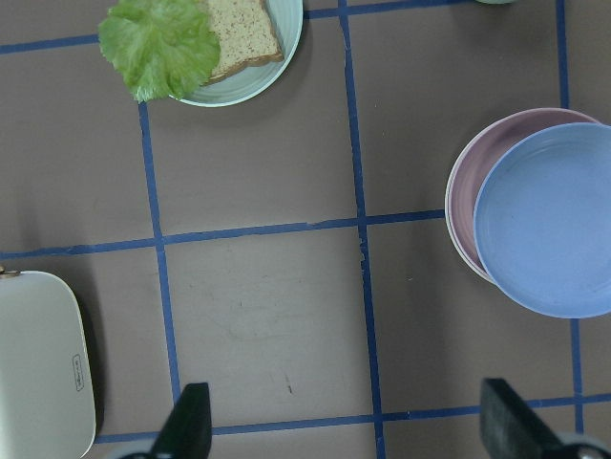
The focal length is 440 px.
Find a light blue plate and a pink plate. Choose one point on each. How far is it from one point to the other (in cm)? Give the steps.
Light blue plate: at (541, 217), depth ≈ 51.1 cm
Pink plate: at (489, 145), depth ≈ 49.4 cm
Gap across the image ≈ 10.4 cm
Depth gap = 51.1 − 49.4 = 1.7 cm
Straight-line distance = √(gap across the image² + depth gap²) = √(10.4² + 1.7²) = 10.5 cm
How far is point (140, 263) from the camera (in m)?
0.532
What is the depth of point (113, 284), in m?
0.534
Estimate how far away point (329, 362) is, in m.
0.536
